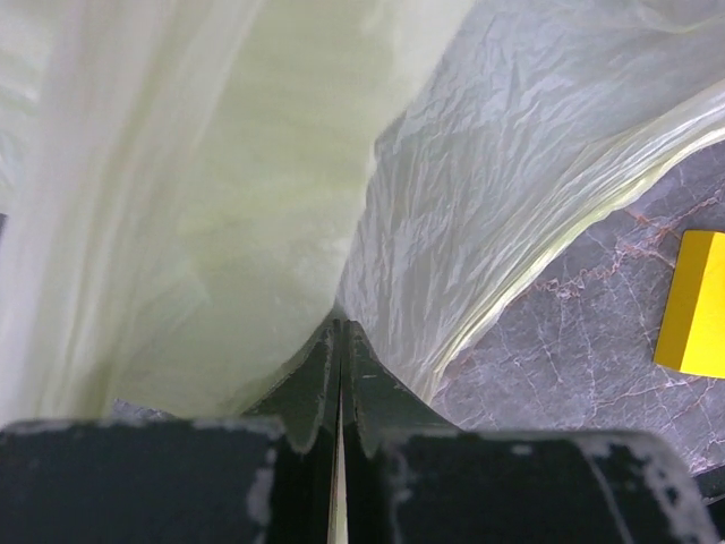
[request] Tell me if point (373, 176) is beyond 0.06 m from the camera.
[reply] yes
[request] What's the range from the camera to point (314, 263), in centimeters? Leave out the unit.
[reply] 14.5
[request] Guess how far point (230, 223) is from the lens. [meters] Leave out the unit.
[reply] 0.140
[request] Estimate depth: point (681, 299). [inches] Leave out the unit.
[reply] 6.9
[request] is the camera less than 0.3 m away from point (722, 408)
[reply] yes
